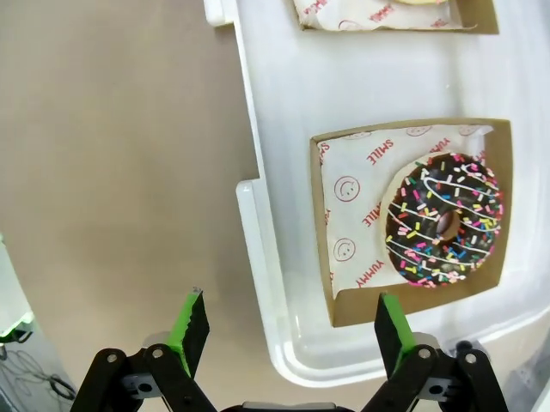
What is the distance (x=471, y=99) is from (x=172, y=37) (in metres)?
0.217

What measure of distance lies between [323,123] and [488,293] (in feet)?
0.715

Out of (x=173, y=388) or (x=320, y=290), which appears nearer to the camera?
(x=173, y=388)

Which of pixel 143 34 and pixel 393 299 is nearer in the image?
pixel 393 299

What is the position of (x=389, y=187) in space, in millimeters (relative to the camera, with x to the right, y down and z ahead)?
(74, -16, 194)

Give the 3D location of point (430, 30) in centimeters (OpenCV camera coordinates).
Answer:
(9.5, -11.1, 15.1)

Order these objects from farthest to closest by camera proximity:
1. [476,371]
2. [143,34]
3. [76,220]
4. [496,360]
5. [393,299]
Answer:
[496,360]
[76,220]
[143,34]
[393,299]
[476,371]

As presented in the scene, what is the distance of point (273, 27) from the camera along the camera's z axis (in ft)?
0.560

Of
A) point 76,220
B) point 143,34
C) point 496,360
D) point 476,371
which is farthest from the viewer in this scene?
point 496,360

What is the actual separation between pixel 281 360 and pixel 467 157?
0.651 feet

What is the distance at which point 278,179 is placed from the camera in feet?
0.650

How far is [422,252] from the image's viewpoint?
180 mm

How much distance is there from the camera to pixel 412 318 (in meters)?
0.237

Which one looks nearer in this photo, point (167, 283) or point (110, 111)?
point (110, 111)

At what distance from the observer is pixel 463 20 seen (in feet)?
0.522

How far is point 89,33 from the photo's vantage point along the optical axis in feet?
0.577

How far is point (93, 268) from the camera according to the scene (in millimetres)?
231

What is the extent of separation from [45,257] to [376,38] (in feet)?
1.043

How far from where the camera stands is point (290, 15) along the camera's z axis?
16.9cm

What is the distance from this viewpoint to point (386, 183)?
8.02 inches

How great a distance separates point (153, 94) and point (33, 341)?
182.6cm

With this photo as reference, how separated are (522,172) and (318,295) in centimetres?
20.4

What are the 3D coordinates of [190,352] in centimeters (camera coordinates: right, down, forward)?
(-3.3, 5.4, 10.9)
